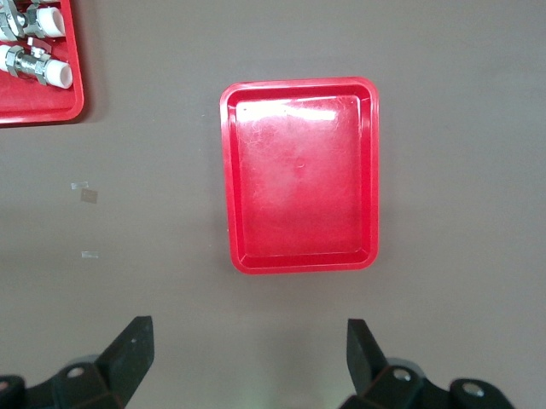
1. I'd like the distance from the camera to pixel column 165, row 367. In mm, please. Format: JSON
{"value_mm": 660}
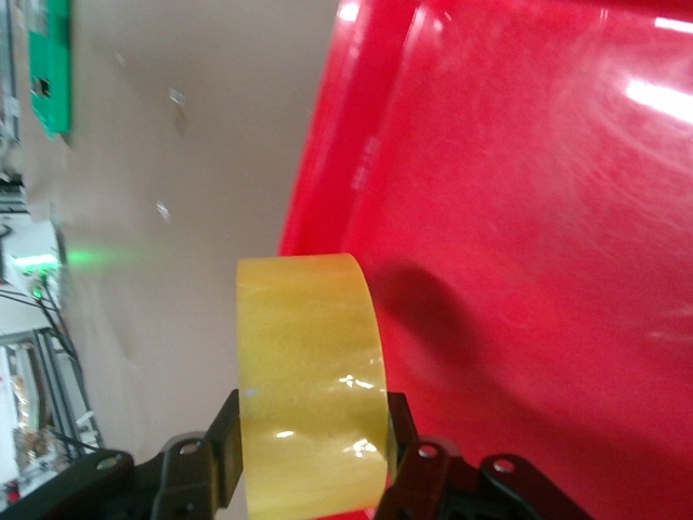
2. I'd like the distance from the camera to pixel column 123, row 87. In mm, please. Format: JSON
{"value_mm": 549}
